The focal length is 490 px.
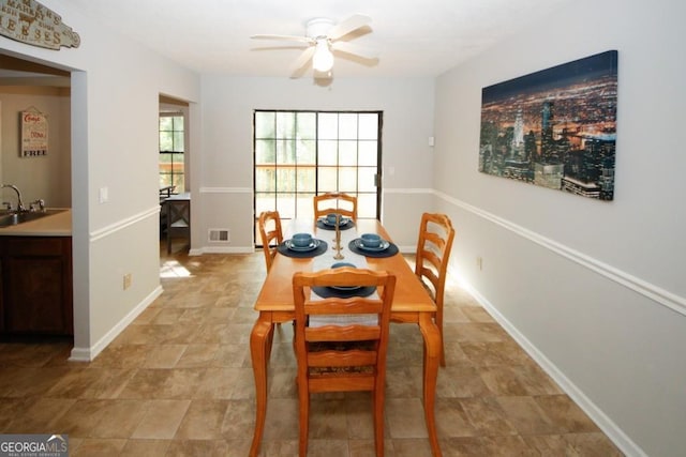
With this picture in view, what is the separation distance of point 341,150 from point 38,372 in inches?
181

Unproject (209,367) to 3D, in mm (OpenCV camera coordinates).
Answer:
(-877, 916, 3229)

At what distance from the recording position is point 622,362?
2426 millimetres

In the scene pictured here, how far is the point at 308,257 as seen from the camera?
9.82 ft

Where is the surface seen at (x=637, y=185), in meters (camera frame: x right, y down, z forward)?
(1.38, -0.20, 2.30)

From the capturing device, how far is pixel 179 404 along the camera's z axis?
278 centimetres

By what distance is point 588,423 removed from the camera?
2607 millimetres

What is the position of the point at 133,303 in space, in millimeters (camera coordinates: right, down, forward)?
(-1738, 622, 4074)

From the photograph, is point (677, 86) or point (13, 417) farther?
point (13, 417)

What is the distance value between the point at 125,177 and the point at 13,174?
1.99 metres

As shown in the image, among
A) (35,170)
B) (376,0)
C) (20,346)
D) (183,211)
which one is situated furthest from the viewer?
(183,211)

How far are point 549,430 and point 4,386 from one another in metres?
3.09

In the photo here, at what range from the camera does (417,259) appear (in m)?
3.59

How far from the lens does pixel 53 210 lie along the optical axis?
4277 mm

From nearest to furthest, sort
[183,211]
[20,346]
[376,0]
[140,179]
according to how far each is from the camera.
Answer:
[376,0] → [20,346] → [140,179] → [183,211]

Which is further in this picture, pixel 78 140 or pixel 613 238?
pixel 78 140

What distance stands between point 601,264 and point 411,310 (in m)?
1.13

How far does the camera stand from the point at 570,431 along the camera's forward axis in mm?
2525

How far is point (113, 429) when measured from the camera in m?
2.51

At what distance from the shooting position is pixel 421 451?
92.8 inches

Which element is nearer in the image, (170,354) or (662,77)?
(662,77)

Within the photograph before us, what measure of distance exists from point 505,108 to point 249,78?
3.54 meters

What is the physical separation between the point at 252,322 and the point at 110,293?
1.09 metres
